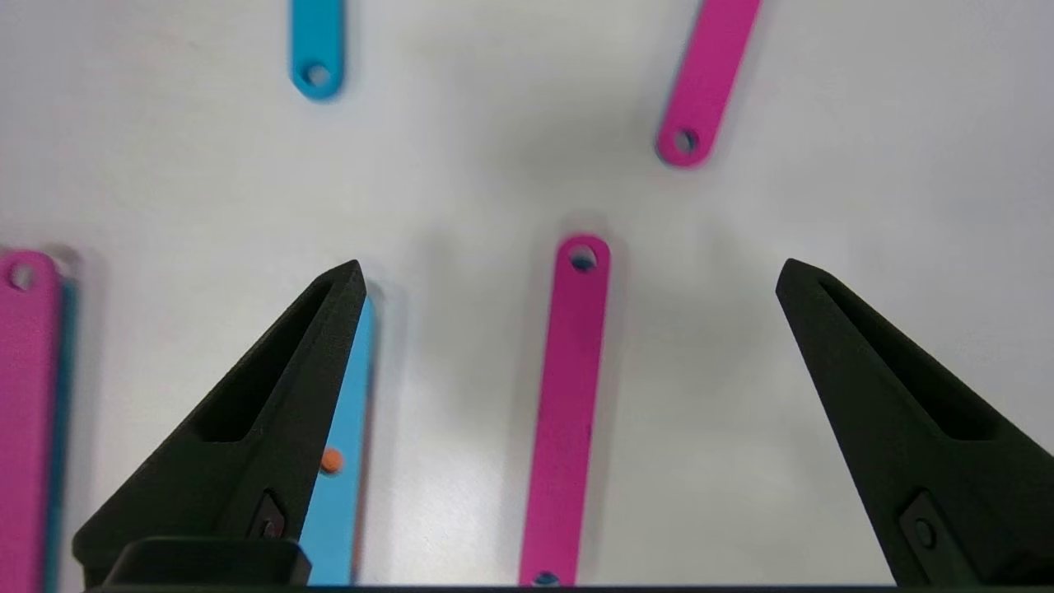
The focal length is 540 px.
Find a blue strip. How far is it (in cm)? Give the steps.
Location: (324, 34)
Edge pixels: (291, 50), (343, 50)
Size in the image = 343 - 291 = 52 px
Actual size ≈ 1.8 cm
Distance from the camera = focal length × actual size / size in the image = 540 × 1.8 / 52 = 18.7 cm
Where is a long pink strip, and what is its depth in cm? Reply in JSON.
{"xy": [30, 305], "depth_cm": 17.7}
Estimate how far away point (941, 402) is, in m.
0.085
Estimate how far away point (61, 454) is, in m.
0.185
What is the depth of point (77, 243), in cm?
19.1
